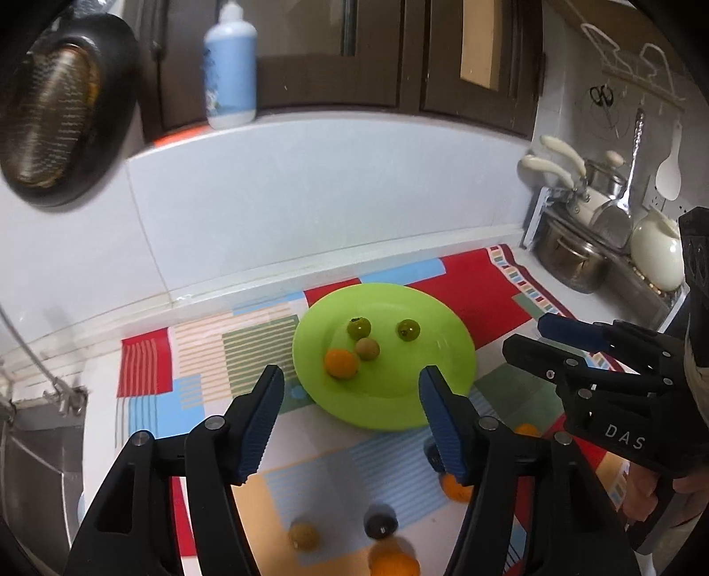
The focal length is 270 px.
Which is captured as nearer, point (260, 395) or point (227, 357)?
point (260, 395)

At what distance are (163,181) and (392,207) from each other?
0.992 ft

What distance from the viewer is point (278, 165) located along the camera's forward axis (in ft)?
0.89

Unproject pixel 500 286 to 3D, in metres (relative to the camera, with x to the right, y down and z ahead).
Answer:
(0.265, -0.025, 0.430)

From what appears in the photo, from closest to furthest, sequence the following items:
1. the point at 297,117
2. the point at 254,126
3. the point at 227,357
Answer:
the point at 254,126
the point at 297,117
the point at 227,357

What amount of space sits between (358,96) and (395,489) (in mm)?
467

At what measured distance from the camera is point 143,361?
275 mm

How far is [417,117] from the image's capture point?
33.4cm

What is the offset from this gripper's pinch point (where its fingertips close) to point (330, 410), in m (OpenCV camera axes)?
(-0.019, 0.071, 0.114)

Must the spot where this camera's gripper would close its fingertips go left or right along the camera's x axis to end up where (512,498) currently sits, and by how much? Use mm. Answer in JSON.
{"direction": "right", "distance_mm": 39}

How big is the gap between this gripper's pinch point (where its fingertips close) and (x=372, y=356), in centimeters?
17.4

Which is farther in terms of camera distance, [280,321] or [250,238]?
[280,321]

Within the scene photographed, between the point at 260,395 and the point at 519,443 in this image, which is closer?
the point at 519,443

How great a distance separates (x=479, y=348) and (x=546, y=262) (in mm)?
336

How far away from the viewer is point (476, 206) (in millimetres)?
439

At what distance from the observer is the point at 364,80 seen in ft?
0.94

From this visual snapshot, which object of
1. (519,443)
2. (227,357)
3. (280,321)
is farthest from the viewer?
(280,321)

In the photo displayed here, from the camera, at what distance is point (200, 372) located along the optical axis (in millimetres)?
284

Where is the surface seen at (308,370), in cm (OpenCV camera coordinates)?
(-4.6, 7.4, 28.1)

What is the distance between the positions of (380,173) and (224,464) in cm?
35.1

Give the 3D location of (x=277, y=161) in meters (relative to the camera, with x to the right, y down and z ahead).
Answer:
(-0.083, -0.156, 0.268)

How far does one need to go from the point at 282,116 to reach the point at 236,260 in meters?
0.19

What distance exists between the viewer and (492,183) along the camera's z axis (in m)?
0.42

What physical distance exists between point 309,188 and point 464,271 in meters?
0.30

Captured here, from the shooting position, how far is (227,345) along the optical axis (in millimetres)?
316

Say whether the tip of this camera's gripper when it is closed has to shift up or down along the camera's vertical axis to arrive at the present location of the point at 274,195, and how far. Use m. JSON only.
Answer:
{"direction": "up", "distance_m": 0.158}

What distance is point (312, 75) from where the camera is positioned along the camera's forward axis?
0.856ft
